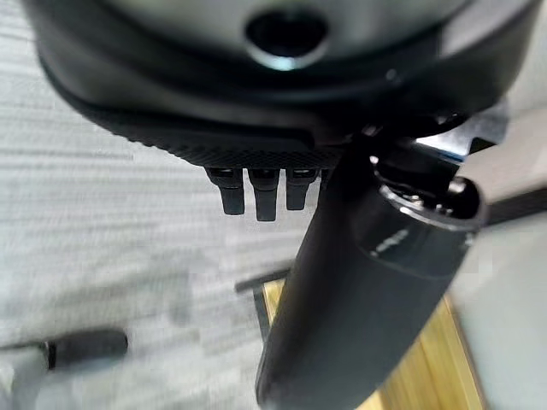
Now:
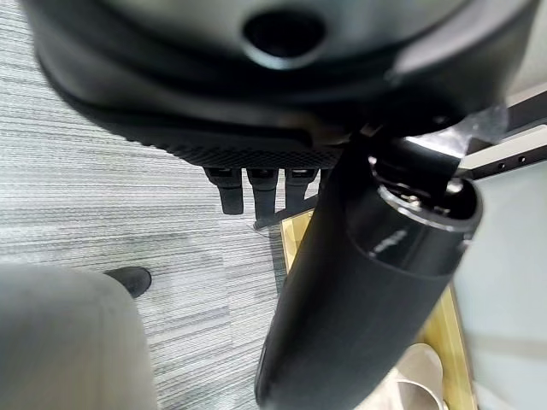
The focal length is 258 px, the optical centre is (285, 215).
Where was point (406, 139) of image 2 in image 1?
moved
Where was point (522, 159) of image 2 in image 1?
[536, 192]
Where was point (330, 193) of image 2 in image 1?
on the gripper
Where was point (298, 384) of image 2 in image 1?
on the gripper
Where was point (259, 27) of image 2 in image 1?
on the gripper
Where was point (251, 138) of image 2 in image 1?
on the gripper
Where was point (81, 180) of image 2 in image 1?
[33, 265]
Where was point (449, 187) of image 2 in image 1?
on the gripper
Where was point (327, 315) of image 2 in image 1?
on the gripper
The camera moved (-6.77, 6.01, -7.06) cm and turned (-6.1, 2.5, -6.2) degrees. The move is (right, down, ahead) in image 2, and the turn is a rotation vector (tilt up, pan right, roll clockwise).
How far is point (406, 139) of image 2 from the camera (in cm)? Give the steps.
Match in image 1: it moved, so can't triangulate
Depth by eye: about 5.6 cm
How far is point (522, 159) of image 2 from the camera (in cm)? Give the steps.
Match in image 1: (536, 192)
Lens distortion: small
With the camera's turn undone = (536, 192) rotated by (6.1, -2.5, 6.2) degrees = (520, 192)
Shift in y = 192 - 159 = 33 px
Pixels from centre = 192 - 215 = -23 px
Depth = (focal length * move down - pixels from centre * move ahead) / shift = (258 * 6.01 - (-23) * (-7.06)) / 33 = (1550.58 - 162.38) / 33 = 1388.2 / 33 = 42.1 cm
